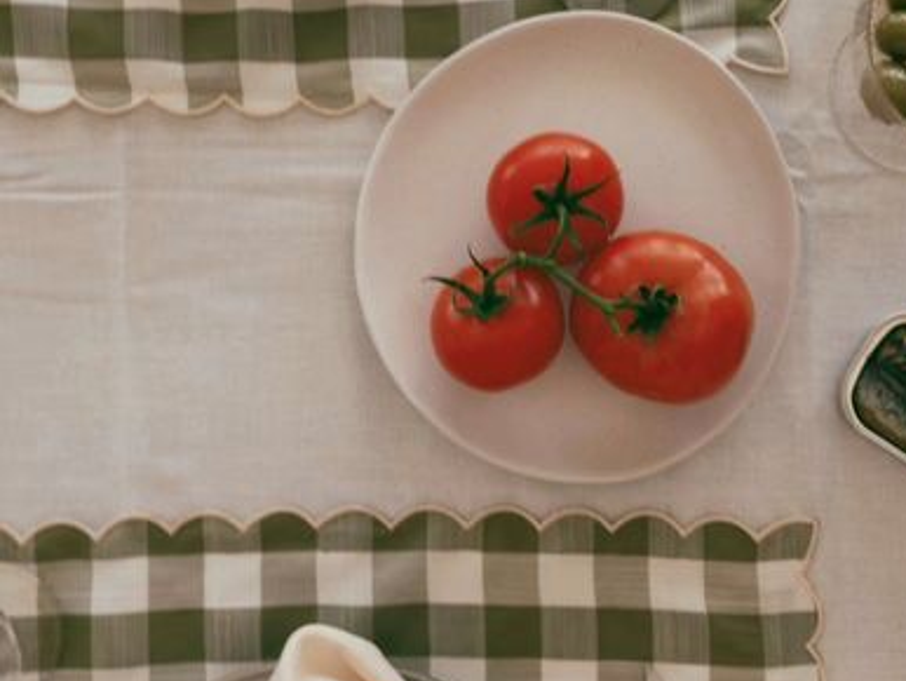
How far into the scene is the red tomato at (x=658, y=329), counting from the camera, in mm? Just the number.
1019

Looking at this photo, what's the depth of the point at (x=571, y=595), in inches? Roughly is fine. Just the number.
43

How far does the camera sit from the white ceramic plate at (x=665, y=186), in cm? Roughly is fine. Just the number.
109

